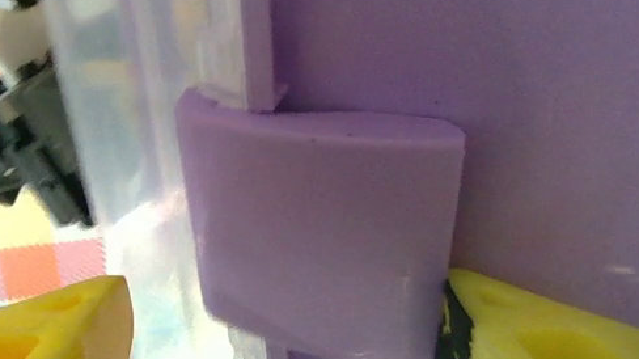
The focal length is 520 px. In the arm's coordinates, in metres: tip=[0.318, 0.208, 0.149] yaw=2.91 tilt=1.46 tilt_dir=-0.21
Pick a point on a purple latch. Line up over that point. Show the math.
Purple latch: pixel (322, 224)
Going straight down, the gripper lands at: (271, 302)
Error right in the picture ~ 0.003 m
Error up in the picture ~ 0.019 m
Picture right, in the arm's axes = (cos(yaw), sin(yaw)) = (cos(2.91), sin(2.91)) = (-0.973, 0.230)
Picture up, in the arm's axes = (-sin(yaw), cos(yaw)) = (-0.230, -0.973)
Move = error right * picture right + error up * picture up = 0.003 * (-0.973, 0.230) + 0.019 * (-0.230, -0.973) = (-0.007, -0.018) m
Target = tip + move = (0.318, 0.208) + (-0.007, -0.018) = (0.311, 0.190) m
Distance to move = sqrt((-0.007)**2 + (-0.018)**2) = 0.019 m
Lined up already (within 0.02 m)? 0.019 < 0.02, so yes
